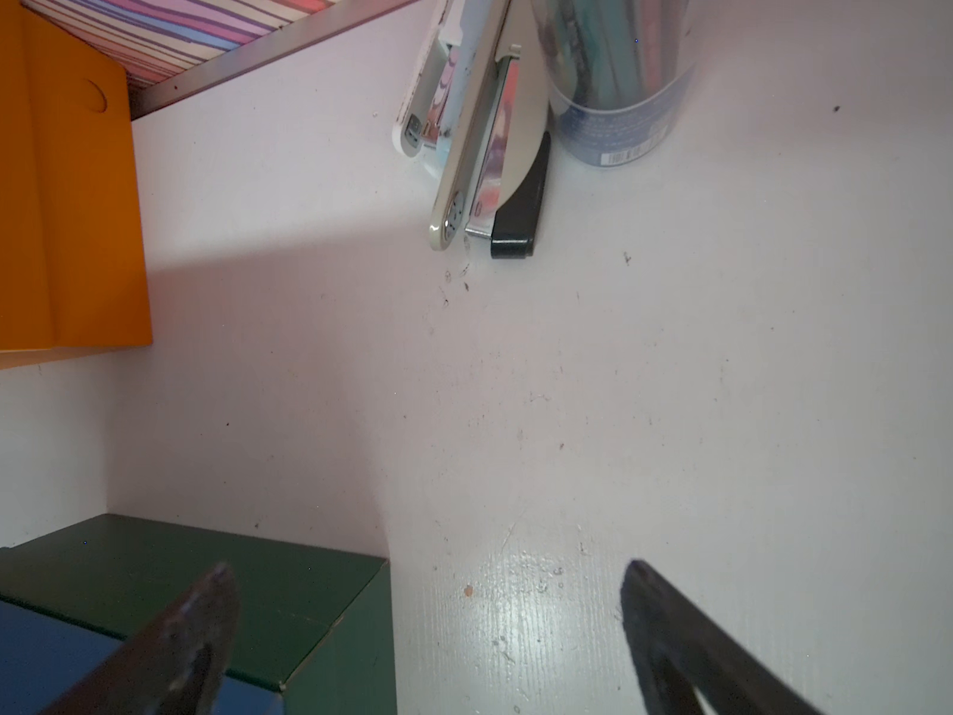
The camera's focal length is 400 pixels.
gap fingertips the orange box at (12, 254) = 0.393 metres.
